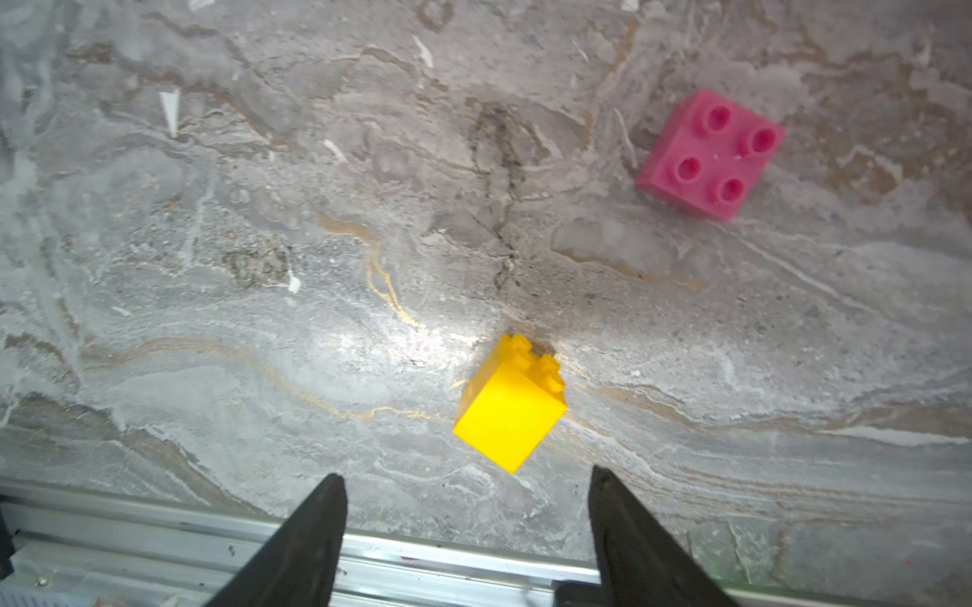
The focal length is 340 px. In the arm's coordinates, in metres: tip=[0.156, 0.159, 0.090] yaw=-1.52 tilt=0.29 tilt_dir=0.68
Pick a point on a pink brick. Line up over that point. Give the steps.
Pink brick: pixel (717, 144)
Where the gripper would land: (478, 401)
Gap right in the picture ≈ 0.081 m
Gap up in the picture ≈ 0.092 m
Picture right, in the arm's axes = (cos(yaw), sin(yaw)) = (cos(-1.52), sin(-1.52)) = (0.051, -0.999)
Picture up, in the arm's axes = (-sin(yaw), cos(yaw)) = (0.999, 0.051)
Move = gap right · picture right + gap up · picture up = 0.081 · (0.051, -0.999) + 0.092 · (0.999, 0.051) = (0.096, -0.076) m
New position = tip + move = (0.156, 0.159) + (0.096, -0.076) = (0.252, 0.083) m
Distance to move = √(0.096² + (-0.076)²) = 0.122 m
Lined up already (within 0.02 m)? 0.122 ≥ 0.02, so no
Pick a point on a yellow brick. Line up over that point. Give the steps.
Yellow brick: pixel (511, 405)
Where the gripper would land: (478, 401)
Gap right in the picture ≈ 0.014 m
Gap up in the picture ≈ -0.001 m
Picture right, in the arm's axes = (cos(yaw), sin(yaw)) = (cos(-1.52), sin(-1.52)) = (0.051, -0.999)
Picture up, in the arm's axes = (-sin(yaw), cos(yaw)) = (0.999, 0.051)
Move = gap right · picture right + gap up · picture up = 0.014 · (0.051, -0.999) + (-0.001) · (0.999, 0.051) = (0.000, -0.014) m
New position = tip + move = (0.156, 0.159) + (0.000, -0.014) = (0.156, 0.145) m
Distance to move = √(0.000² + (-0.014)²) = 0.014 m
Lined up already (within 0.02 m)? 0.014 < 0.02, so yes
